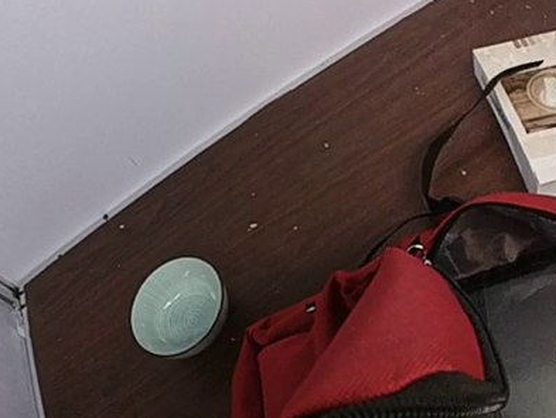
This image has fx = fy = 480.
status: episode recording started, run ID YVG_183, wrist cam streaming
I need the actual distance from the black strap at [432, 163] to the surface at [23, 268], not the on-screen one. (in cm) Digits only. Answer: 63.2
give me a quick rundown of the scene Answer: An open red bag with black trim sits on a dark brown wood-look surface, next to a pale green bowl. A white box with a picture on it is at the right edge, and a plain pale wall runs along the upper left. There are small light crumbs or specks scattered on the surface.
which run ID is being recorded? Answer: The run ID is YVG_183.
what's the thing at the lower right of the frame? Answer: an open red and black bag
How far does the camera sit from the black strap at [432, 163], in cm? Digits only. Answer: 51.6
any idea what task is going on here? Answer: Not clear, maybe packing or unpacking a bag
